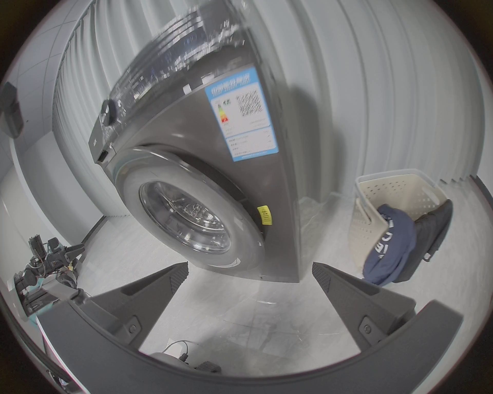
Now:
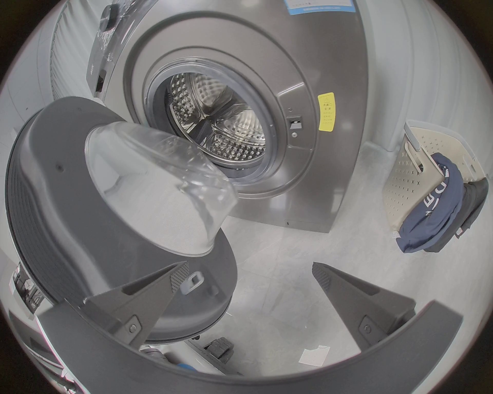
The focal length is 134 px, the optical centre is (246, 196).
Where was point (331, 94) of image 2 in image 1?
[266, 206]
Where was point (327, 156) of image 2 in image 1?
[273, 237]
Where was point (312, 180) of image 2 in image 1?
[268, 250]
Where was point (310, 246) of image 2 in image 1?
[284, 295]
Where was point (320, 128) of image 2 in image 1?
[263, 223]
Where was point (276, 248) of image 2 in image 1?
[254, 300]
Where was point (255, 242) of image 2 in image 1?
[234, 295]
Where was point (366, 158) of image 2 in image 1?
[332, 207]
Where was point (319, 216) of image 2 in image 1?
[284, 271]
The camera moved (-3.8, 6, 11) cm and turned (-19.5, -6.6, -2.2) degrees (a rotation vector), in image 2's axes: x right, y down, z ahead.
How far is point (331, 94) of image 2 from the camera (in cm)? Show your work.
In image 1: (266, 206)
Lens distortion: too large to triangulate
Depth ≈ 11.7 cm
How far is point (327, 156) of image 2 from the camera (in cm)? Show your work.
In image 1: (273, 237)
Lens distortion: too large to triangulate
Depth ≈ 19.6 cm
